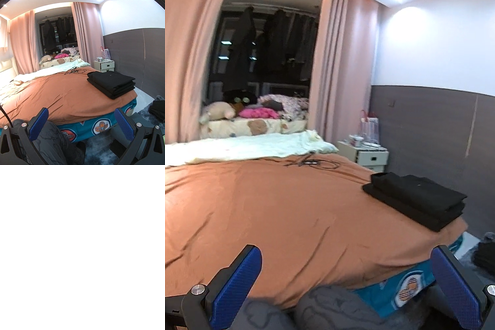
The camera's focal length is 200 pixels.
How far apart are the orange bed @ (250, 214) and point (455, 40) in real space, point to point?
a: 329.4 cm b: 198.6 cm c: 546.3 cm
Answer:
b
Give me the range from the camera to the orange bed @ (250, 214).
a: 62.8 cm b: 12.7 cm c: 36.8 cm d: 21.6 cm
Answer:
a
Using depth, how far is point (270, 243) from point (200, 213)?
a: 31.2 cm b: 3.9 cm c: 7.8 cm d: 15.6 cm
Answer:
a
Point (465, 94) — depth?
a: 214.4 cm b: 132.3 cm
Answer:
b
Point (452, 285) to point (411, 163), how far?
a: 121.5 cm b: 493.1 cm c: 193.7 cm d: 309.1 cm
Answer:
c
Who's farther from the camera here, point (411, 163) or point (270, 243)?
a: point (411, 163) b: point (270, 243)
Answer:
a
